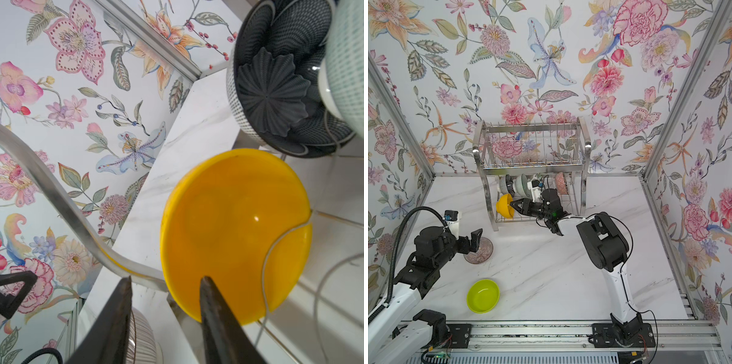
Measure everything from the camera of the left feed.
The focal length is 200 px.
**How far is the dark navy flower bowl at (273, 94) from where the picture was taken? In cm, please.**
around 19 centimeters

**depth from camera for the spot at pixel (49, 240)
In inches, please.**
around 22 inches

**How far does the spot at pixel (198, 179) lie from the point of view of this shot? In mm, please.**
around 128 millimeters

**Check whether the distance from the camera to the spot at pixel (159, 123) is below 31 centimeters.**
no

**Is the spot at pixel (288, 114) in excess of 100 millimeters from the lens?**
yes

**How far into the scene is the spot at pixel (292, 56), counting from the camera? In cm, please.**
around 19 centimeters

